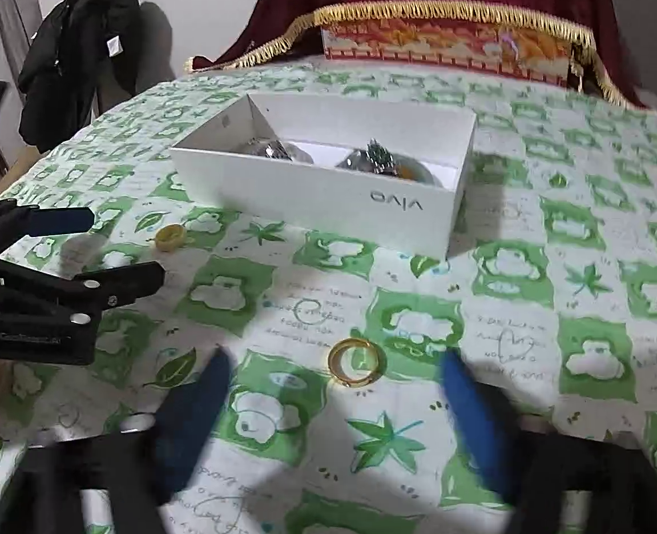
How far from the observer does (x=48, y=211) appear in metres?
0.18

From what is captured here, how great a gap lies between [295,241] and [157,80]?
1.15 meters

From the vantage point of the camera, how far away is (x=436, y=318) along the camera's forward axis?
0.15 meters

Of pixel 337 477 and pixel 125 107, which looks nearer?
pixel 337 477

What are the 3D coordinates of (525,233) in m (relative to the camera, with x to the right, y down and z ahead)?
(0.114, -0.019, 0.180)

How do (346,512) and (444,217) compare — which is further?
(444,217)

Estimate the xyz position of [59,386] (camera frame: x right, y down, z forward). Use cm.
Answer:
(-14.3, 6.4, 13.7)

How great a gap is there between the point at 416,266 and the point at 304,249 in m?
0.06

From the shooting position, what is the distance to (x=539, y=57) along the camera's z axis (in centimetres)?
36.7

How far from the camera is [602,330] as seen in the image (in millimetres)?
130

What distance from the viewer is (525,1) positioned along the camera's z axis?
31.4 centimetres

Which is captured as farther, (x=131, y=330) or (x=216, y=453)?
(x=131, y=330)

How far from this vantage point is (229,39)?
0.79 meters

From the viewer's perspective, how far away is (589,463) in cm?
5.5

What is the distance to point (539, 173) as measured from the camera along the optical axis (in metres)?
0.22

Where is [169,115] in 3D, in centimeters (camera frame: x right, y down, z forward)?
(-20.4, -19.3, 38.5)

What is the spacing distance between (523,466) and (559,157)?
26.3cm

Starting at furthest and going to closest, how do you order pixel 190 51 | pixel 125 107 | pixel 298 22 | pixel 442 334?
pixel 190 51 > pixel 298 22 > pixel 125 107 > pixel 442 334

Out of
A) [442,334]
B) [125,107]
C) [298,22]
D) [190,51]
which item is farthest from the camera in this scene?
[190,51]

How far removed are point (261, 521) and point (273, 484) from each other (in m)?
0.01

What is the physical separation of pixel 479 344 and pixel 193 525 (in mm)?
138

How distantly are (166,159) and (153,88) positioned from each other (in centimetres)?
36.5

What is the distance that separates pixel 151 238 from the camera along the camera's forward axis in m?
0.21
